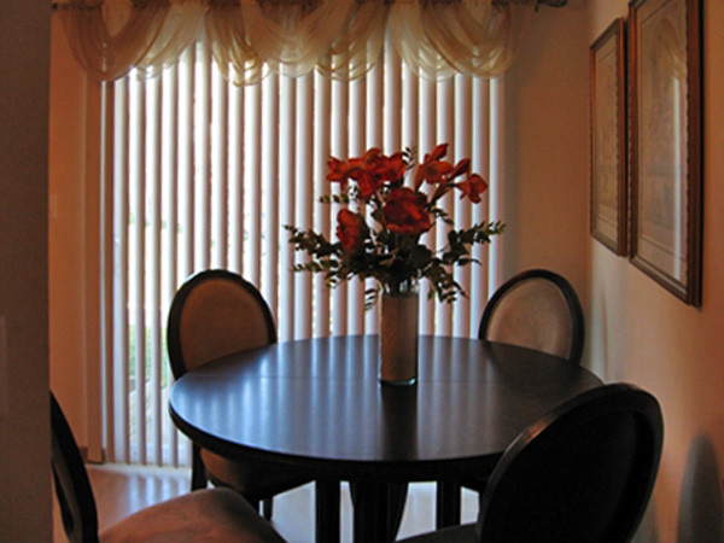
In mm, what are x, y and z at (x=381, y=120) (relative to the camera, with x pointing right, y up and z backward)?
(84, 639, -3713)

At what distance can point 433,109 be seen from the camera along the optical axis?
12.1ft

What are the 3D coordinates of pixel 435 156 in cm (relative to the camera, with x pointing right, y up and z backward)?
(19, 30, -229)

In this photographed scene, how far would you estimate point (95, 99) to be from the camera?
3.79 meters

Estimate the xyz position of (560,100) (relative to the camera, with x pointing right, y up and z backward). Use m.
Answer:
(0.83, 0.71, -3.66)

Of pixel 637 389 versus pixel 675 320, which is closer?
pixel 637 389

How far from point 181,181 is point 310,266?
1.74 meters

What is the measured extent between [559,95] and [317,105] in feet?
3.33

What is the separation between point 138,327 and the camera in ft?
12.8

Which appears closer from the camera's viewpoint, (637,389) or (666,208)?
(637,389)

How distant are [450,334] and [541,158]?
0.83 m

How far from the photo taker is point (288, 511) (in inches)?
139

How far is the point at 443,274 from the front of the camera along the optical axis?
226 cm

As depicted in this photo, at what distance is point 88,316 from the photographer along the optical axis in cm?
391

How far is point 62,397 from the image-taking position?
3.98 metres

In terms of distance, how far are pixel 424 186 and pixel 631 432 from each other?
2.29 metres

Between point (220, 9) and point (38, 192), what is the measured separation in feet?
9.26

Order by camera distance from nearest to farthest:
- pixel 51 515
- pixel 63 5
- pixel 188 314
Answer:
pixel 51 515
pixel 188 314
pixel 63 5

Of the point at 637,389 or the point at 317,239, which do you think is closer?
the point at 637,389

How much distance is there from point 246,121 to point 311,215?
493 mm

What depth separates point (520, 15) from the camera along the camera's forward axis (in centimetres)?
353

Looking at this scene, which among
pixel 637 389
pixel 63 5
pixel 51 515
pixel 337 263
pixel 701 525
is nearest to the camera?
pixel 51 515

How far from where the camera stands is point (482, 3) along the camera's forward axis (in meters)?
3.51
